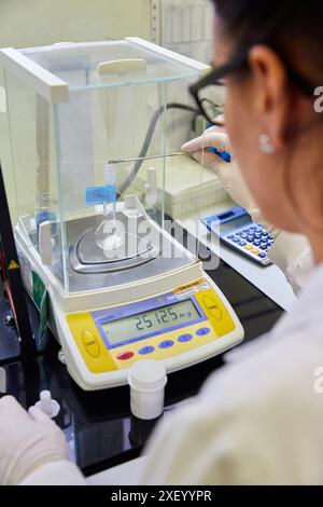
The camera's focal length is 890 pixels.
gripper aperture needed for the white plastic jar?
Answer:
0.039 metres
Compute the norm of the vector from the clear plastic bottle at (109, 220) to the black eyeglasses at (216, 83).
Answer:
0.468 metres
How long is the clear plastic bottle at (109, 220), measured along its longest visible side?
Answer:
0.118 metres
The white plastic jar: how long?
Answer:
0.070 metres
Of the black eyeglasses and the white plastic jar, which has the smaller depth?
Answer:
The black eyeglasses
